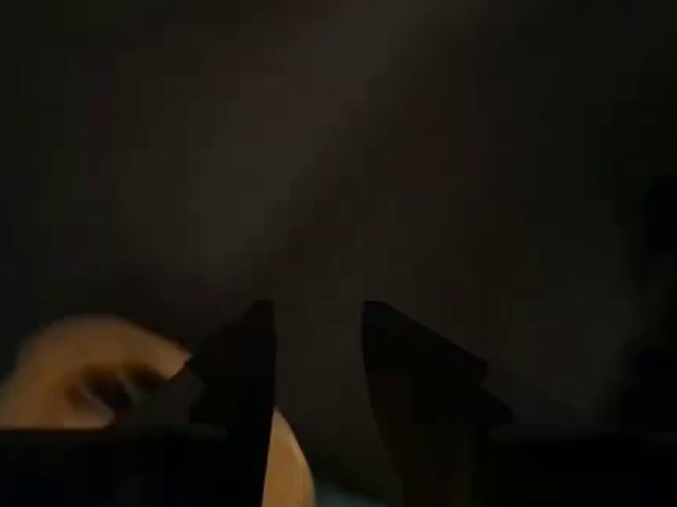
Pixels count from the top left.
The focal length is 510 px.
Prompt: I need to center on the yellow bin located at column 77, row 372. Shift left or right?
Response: left

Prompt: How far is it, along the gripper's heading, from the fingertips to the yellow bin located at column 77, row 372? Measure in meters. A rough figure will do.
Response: 0.06 meters

